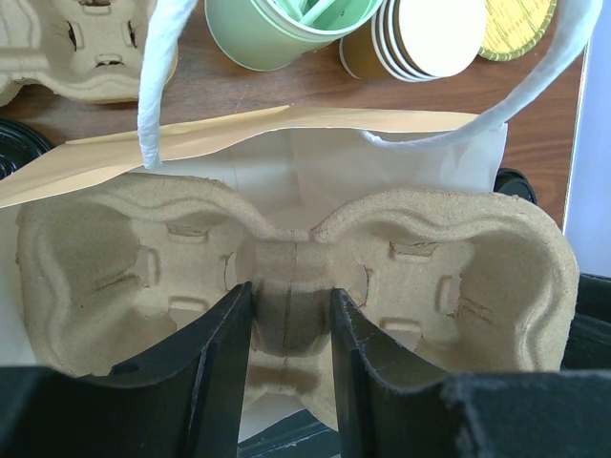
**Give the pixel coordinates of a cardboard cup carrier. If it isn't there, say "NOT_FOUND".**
(429,278)

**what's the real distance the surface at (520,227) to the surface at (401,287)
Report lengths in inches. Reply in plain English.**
The surface at (520,227) and the surface at (401,287) are 2.5 inches apart.

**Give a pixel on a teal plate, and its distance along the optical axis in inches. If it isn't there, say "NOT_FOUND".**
NOT_FOUND

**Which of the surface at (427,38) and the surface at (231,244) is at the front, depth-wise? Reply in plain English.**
Depth-wise, of the surface at (427,38) and the surface at (231,244), the nearer is the surface at (231,244).

